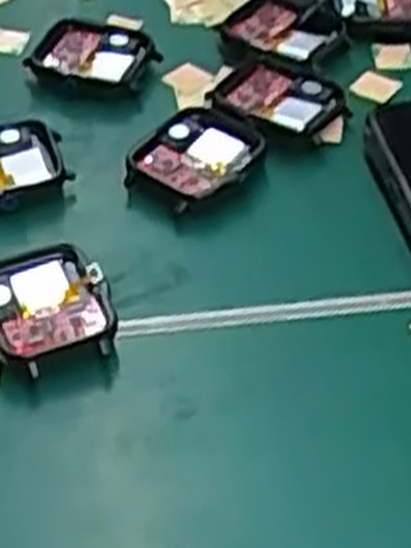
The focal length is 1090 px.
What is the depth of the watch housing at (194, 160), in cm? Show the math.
Endpoints: (123, 182), (264, 139)
Actual size ≈ 5.2 cm
Apparent size = sqrt((264 - 123)^2 + (182 - 139)^2) = 147 px
Distance from the camera = focal length * actual size / apparent size = 1090 * 5.2 / 147 = 38.6 cm
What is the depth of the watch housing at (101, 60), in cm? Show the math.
Endpoints: (36, 45), (159, 62)
Actual size ≈ 4.9 cm
Apparent size = sqrt((159 - 36)^2 + (62 - 45)^2) = 124 px
Distance from the camera = focal length * actual size / apparent size = 1090 * 4.9 / 124 = 43.1 cm
